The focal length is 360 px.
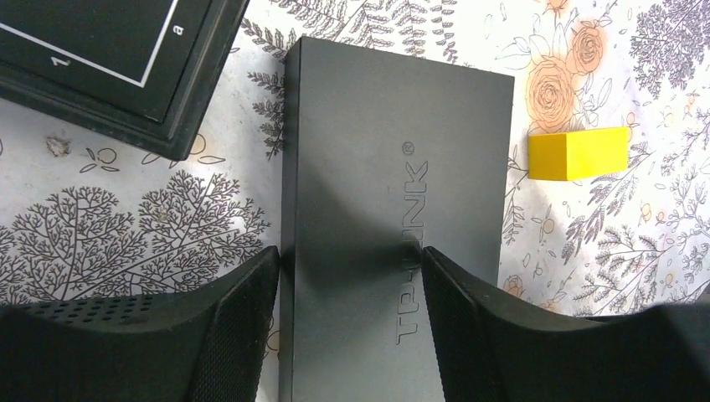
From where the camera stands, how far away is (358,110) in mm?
132

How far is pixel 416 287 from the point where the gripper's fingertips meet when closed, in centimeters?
3.2

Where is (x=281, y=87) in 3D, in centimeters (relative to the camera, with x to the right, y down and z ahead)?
(-3.0, -4.7, 14.5)

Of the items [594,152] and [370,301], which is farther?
[594,152]

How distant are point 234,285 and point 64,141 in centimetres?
8.0

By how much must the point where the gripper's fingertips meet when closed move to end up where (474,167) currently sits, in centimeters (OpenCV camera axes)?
(5.3, -3.5, 0.7)

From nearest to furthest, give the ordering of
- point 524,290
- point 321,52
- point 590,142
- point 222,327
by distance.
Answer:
1. point 222,327
2. point 321,52
3. point 590,142
4. point 524,290

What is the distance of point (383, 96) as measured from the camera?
0.444ft

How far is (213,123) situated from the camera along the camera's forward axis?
13.7cm

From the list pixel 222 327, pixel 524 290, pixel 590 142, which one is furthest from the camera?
pixel 524 290

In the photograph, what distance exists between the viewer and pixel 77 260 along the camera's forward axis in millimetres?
125

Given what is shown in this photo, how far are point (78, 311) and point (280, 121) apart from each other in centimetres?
9.8

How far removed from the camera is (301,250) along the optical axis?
130 millimetres

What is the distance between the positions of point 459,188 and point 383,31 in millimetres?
77

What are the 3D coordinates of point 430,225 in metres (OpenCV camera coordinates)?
(0.031, 0.009, 0.151)

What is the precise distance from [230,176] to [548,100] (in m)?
0.179

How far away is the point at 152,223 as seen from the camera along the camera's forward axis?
0.435 ft

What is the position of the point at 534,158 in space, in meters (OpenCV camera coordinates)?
(0.100, -0.026, 0.201)

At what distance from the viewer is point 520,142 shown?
20.0 cm

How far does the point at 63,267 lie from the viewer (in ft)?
0.404

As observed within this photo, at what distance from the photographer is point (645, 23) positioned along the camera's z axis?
232 mm

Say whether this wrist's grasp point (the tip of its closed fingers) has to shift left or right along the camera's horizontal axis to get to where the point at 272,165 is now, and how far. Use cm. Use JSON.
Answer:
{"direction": "left", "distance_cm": 3.2}

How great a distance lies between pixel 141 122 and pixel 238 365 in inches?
2.78

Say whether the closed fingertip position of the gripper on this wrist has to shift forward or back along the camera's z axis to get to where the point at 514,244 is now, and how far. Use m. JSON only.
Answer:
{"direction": "forward", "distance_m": 0.058}

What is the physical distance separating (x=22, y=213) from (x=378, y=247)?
12.2 centimetres
